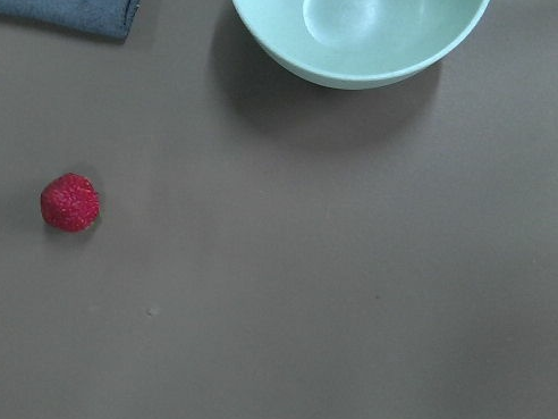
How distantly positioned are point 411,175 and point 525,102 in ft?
0.26

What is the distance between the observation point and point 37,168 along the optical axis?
0.31 meters

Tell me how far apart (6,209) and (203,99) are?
0.439 feet

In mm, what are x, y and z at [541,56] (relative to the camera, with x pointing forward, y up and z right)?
(308, 89, 153)

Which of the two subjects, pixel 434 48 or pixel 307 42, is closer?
pixel 434 48

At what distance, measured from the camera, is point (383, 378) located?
28.6cm

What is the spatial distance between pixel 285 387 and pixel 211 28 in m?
0.21

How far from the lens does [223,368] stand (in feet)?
0.95

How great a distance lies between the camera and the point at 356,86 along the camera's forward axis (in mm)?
266

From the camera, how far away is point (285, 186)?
11.89 inches

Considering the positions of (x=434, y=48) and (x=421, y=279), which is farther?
(x=421, y=279)

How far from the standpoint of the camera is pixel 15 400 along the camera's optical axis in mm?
290

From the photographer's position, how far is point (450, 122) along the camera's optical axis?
0.30 metres

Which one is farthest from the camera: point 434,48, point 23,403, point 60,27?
point 60,27

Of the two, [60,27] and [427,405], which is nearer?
[427,405]

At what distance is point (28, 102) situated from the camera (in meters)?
0.31

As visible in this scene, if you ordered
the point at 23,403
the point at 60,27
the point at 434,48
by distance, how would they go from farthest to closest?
the point at 60,27
the point at 23,403
the point at 434,48

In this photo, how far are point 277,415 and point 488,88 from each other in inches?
8.63

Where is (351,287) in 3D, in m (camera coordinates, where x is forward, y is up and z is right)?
(0.293, -0.043, 0.040)

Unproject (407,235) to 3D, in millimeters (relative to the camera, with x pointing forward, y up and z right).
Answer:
(296, -15, 72)

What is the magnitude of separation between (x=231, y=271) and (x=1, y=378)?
0.14 meters

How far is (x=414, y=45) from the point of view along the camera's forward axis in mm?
292

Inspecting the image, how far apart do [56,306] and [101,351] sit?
0.04 m
